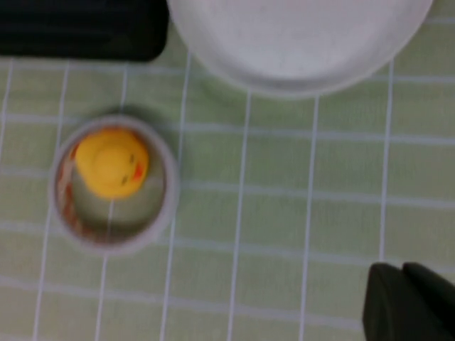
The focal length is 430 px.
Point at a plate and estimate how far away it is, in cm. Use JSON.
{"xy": [275, 47], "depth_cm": 31.2}
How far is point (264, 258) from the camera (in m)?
0.297
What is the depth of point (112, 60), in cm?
32.5
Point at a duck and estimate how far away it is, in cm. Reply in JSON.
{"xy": [111, 156], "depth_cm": 28.1}
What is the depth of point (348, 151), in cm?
29.7
